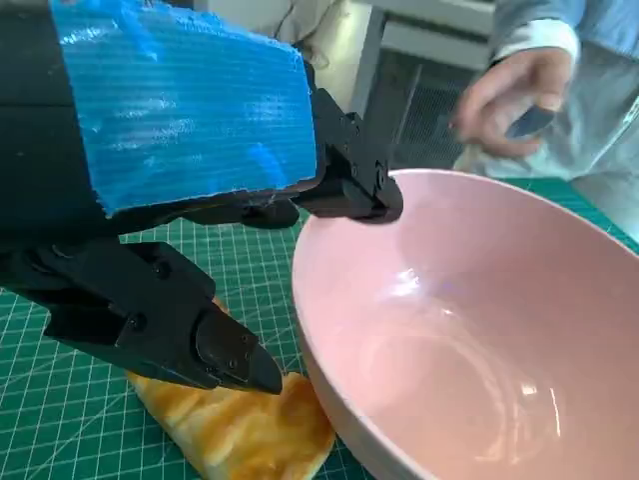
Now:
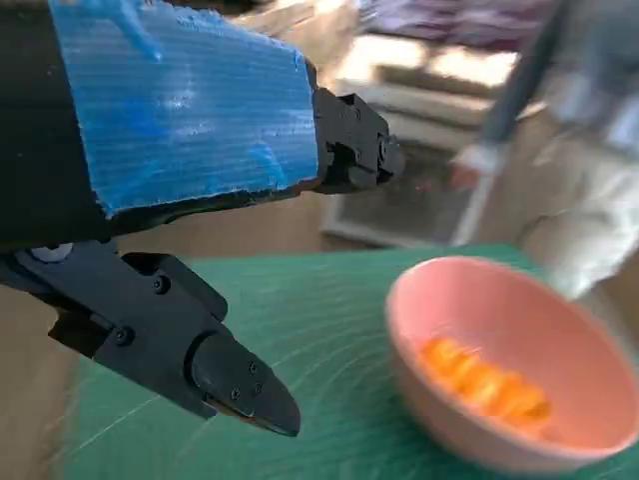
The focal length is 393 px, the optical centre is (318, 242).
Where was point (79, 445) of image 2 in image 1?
out of view
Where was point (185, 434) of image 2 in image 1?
[60, 434]
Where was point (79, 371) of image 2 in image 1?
out of view
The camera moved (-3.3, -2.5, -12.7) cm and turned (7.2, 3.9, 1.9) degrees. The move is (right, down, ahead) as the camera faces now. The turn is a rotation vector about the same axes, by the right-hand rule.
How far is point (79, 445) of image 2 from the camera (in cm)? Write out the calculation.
In image 1: out of view, so can't triangulate
Depth by eye ≈ 27.2 cm
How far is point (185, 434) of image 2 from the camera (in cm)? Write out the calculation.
In image 1: (60, 434)
Lens distortion: small
Corrected for the turn = (60, 434) rotated by (-7.2, -3.9, -1.9) degrees = (6, 522)
Shift in x = 6 - 185 = -179 px
Pixels from centre = 6 - 318 = -312 px
Depth = (focal length × move right - pixels from centre × move ahead) / shift = (393 × (-3.3) - (-312) × (-12.7)) / (-179) = (-1296.9 - 3962.4) / (-179) = -5259.3 / (-179) = 29.4 cm
